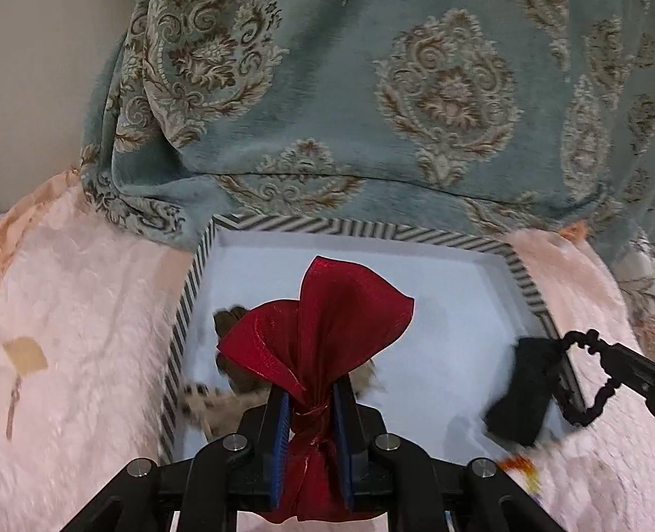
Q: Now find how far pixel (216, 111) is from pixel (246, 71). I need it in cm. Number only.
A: 5.9
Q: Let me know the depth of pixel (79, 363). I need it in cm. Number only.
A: 18.9
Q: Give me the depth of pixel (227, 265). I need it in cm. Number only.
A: 27.9
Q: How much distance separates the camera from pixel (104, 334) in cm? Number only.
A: 21.0
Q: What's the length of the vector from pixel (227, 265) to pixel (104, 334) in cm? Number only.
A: 12.9
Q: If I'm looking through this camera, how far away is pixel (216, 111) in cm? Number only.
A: 32.0
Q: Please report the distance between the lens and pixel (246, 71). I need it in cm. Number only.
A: 29.5
